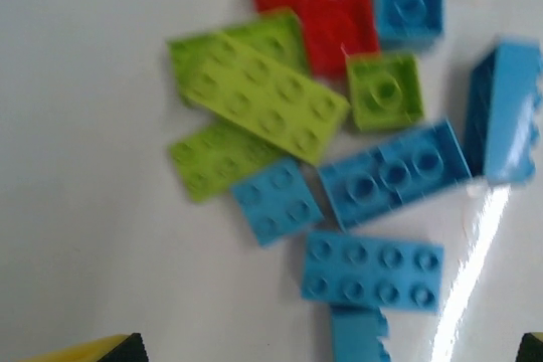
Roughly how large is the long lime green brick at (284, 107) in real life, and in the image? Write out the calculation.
Physical span ≈ 6.3 cm
Edge pixels: (200, 63), (332, 133)
Apparent span = √((332 − 200)² + (133 − 63)²) = 149 px
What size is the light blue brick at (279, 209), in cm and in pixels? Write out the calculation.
Physical span ≈ 3.1 cm
Edge pixels: (261, 172), (292, 233)
Apparent span = √((292 − 261)² + (233 − 172)²) = 68 px
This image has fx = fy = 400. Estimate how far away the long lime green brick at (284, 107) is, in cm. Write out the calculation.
Distance = focal length × physical span / apparent span = 400 × 6.3 / 149 = 16.9 cm
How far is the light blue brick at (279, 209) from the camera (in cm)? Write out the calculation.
Distance = focal length × physical span / apparent span = 400 × 3.1 / 68 = 18.2 cm
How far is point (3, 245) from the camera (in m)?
0.195
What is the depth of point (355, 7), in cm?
18.0
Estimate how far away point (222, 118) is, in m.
0.169
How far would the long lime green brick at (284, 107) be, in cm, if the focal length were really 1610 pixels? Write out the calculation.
Distance = focal length × physical span / apparent span = 1610 × 6.3 / 149 = 68.1 cm
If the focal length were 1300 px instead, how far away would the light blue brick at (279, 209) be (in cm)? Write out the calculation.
Distance = focal length × physical span / apparent span = 1300 × 3.1 / 68 = 59.3 cm
